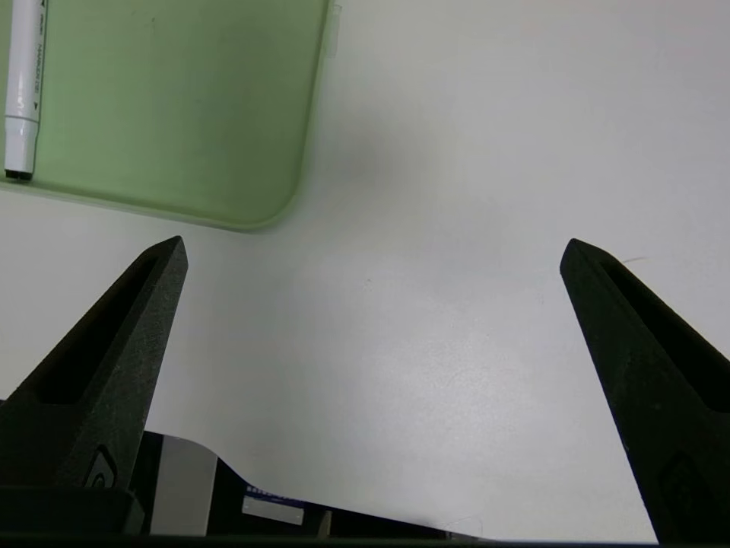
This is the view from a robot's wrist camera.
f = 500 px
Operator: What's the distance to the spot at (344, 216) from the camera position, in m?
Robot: 0.302 m
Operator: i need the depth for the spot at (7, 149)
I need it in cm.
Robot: 28.4 cm
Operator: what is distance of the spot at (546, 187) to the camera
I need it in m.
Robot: 0.301 m
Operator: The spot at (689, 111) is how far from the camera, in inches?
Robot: 11.7 in
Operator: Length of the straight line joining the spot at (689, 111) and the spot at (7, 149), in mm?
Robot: 405 mm
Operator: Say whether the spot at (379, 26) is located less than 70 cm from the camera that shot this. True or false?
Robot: true
